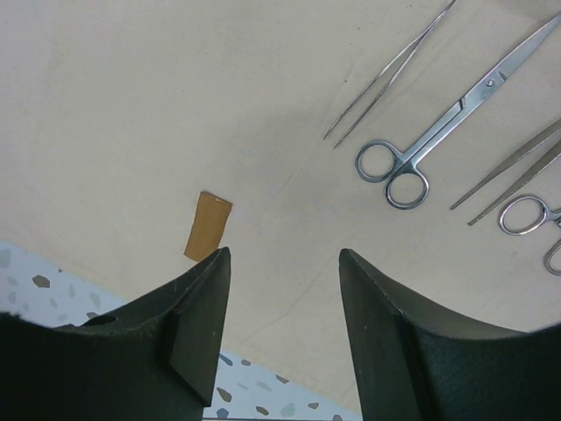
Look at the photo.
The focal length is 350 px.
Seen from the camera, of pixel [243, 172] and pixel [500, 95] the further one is pixel [243, 172].
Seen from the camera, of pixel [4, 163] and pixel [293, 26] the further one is pixel [4, 163].
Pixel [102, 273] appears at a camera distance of 300 mm.
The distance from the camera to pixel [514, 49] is 188 mm.
